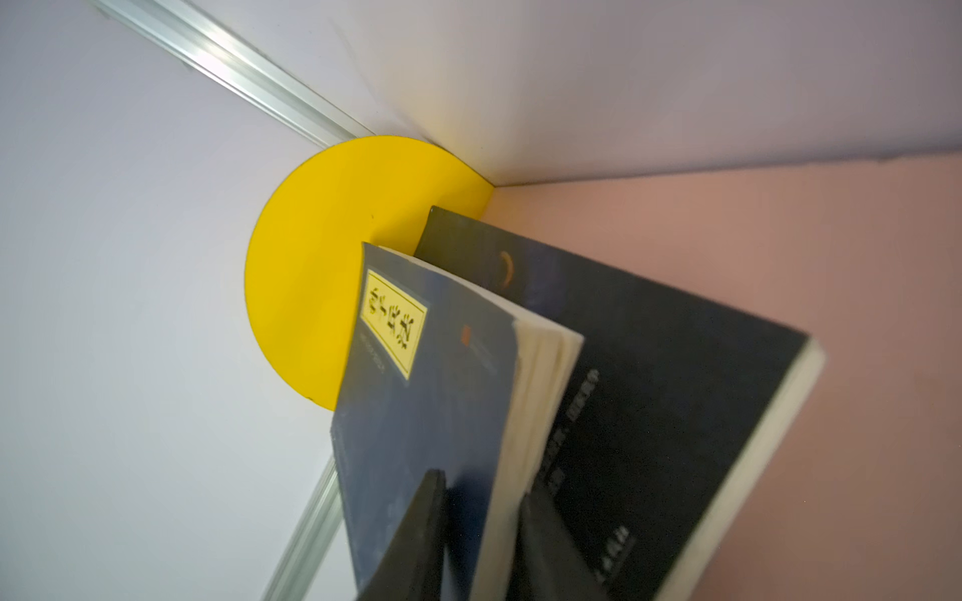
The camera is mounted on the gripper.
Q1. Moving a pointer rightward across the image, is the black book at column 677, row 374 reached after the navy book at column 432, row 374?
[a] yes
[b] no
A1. [a]

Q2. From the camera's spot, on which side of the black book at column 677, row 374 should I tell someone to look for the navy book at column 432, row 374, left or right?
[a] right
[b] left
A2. [b]

